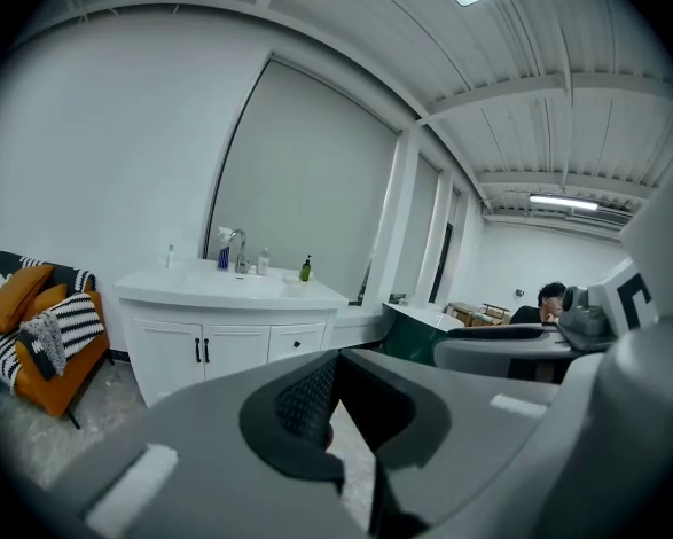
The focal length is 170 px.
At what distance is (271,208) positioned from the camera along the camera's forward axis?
3.969 feet

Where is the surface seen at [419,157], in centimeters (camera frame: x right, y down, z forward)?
(111.5, -152.8, 197.4)

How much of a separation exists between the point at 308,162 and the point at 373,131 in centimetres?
89.0

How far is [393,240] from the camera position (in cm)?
174.5

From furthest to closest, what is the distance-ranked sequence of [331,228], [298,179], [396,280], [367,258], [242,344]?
[396,280] → [367,258] → [331,228] → [298,179] → [242,344]

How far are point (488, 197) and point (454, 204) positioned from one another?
3.918 ft

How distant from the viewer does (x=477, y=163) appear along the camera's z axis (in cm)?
214.5

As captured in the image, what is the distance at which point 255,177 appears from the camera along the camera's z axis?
108.7 cm

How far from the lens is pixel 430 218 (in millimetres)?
2372

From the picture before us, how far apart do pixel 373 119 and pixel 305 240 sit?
151.0 centimetres

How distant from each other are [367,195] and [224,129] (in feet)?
4.46

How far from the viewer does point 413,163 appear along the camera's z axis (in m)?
1.70

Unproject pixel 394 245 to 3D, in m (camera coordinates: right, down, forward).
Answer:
(0.621, -0.251, 1.773)

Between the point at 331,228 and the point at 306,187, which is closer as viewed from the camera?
the point at 306,187

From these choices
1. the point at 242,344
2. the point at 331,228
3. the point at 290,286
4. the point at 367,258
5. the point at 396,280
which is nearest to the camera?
the point at 242,344

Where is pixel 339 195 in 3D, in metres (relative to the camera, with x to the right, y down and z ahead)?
(0.029, -0.678, 1.509)

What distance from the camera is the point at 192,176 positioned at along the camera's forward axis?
748mm

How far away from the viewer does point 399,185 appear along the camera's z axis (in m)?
1.70

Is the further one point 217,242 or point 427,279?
point 427,279

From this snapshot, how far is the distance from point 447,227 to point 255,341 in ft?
10.90

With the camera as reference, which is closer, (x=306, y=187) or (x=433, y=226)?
(x=306, y=187)

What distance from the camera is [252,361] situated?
0.72 metres

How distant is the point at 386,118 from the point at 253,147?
1.52 m
